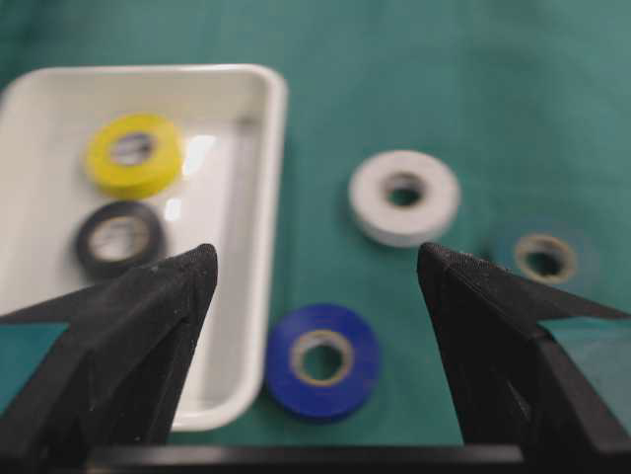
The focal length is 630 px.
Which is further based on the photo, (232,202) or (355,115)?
(355,115)

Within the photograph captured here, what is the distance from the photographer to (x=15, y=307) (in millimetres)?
448

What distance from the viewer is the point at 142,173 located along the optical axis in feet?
1.584

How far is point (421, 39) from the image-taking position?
582 mm

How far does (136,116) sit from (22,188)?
108mm

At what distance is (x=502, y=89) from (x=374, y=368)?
287mm

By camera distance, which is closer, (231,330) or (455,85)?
(231,330)

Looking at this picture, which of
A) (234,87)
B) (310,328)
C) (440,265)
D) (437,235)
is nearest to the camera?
(440,265)

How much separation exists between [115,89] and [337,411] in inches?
12.71

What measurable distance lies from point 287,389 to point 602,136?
332mm

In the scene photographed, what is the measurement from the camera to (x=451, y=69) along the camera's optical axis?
0.559m

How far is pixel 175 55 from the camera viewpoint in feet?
1.912

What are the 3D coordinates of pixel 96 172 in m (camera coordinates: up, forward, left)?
(0.046, 0.484, 0.163)

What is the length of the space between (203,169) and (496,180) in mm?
234

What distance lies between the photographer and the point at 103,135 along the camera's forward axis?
506 millimetres

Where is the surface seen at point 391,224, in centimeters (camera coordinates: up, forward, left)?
(0.5, 45.4, -6.1)

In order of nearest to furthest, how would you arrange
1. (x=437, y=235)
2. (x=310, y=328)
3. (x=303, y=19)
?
(x=310, y=328) → (x=437, y=235) → (x=303, y=19)

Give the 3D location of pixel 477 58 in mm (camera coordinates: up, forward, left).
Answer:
(156, 565, -153)

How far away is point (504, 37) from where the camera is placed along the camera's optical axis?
0.578m

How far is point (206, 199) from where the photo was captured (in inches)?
19.45

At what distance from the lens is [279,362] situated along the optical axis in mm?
401

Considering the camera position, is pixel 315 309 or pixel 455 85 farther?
pixel 455 85
